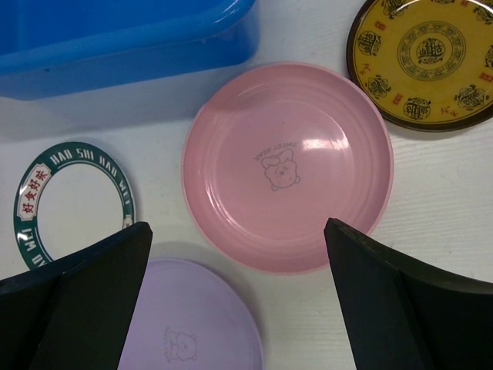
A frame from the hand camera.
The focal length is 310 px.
1. Would the bright blue plastic bin at column 62, row 46 be cut away before the middle if you cropped the photo bit by bit from its right side?
no
2. Should the camera swing right or left to bring the bright blue plastic bin at column 62, row 46 toward the centre of the view?
left
